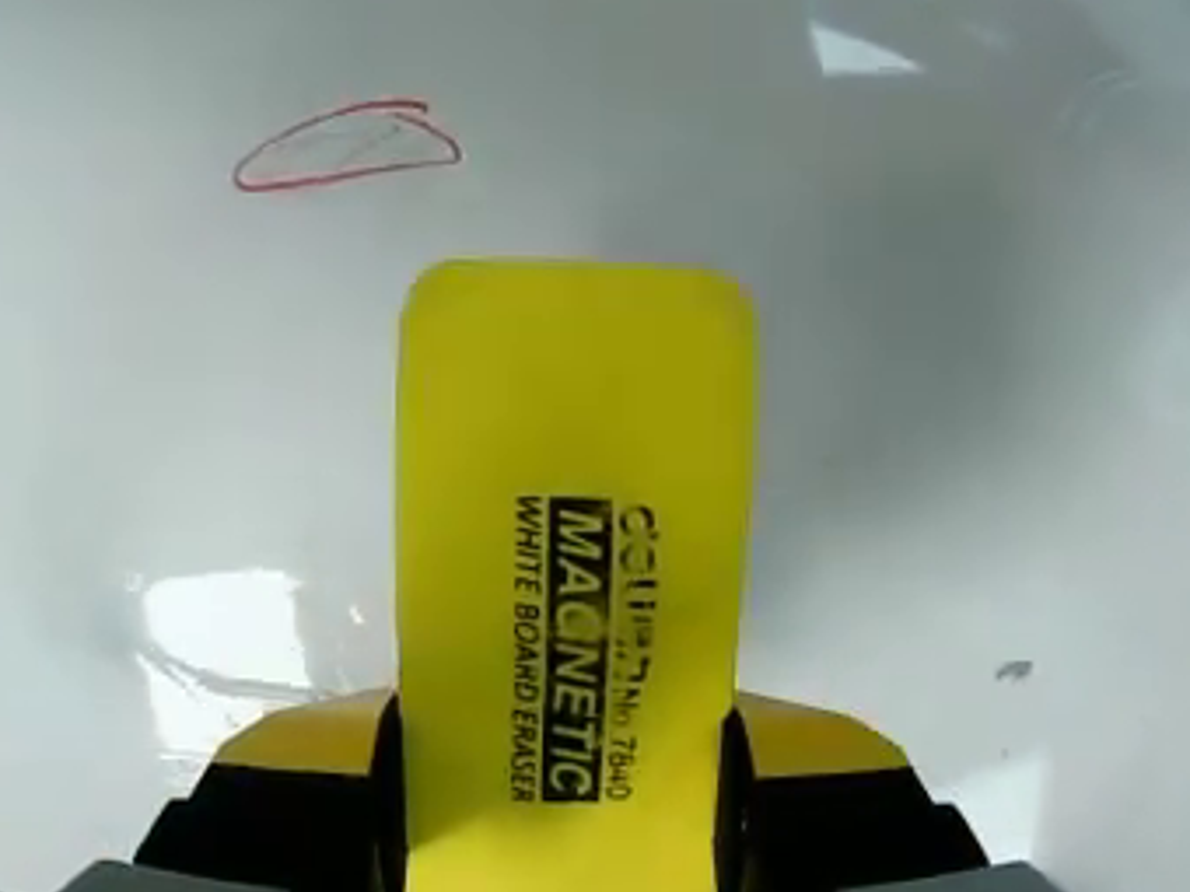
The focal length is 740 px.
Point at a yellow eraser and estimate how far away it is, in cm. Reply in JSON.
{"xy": [568, 393], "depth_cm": 9.2}
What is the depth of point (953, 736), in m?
0.186
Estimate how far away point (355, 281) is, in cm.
18.4
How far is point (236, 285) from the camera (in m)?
0.183
